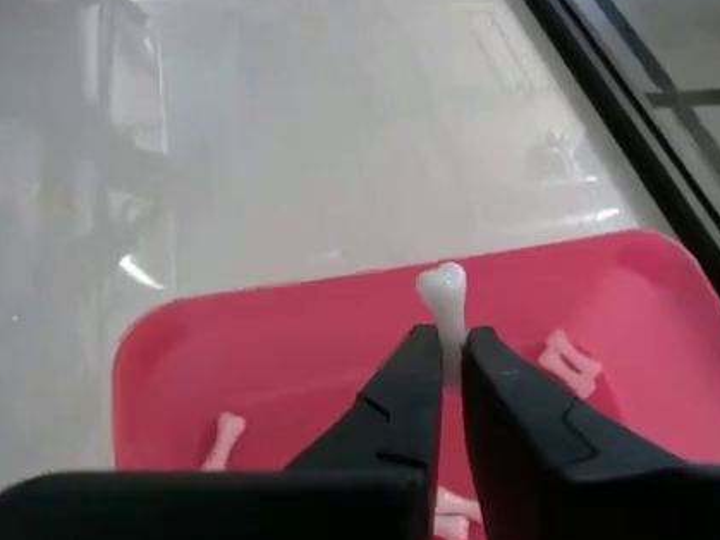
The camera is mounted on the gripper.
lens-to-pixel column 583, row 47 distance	0.336 metres
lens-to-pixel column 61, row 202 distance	0.261 metres
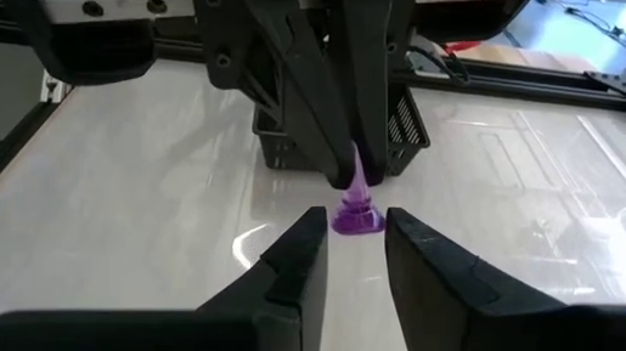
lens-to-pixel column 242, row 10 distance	0.125 metres
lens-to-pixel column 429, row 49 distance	0.531 metres
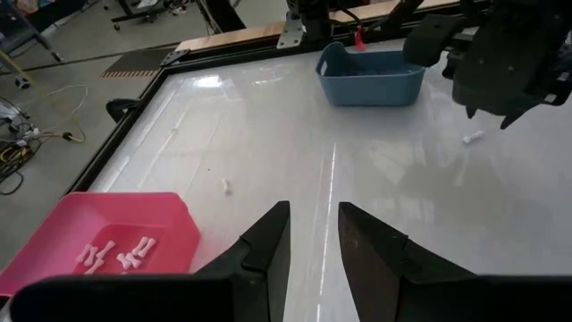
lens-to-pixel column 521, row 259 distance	0.256 metres
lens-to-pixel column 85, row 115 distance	2.529 metres
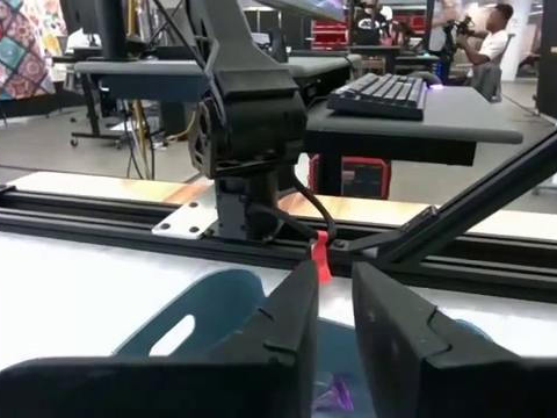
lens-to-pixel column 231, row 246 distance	0.333 metres
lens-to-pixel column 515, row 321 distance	0.252 metres
